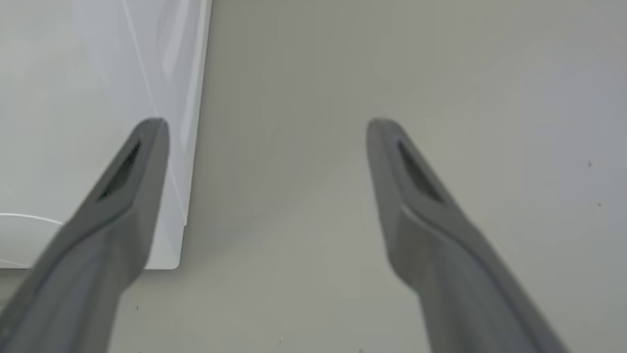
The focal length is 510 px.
depth reading for pixel <589, 182>: 58.4 cm
pixel <595, 342> depth value: 49.1 cm
pixel <562, 13> z distance from camera: 74.0 cm
depth reading for pixel <262, 36>: 69.5 cm
camera range to pixel <220, 203>: 54.7 cm
depth to pixel <616, 41>: 71.2 cm
measured depth of pixel <608, 36>: 71.6 cm
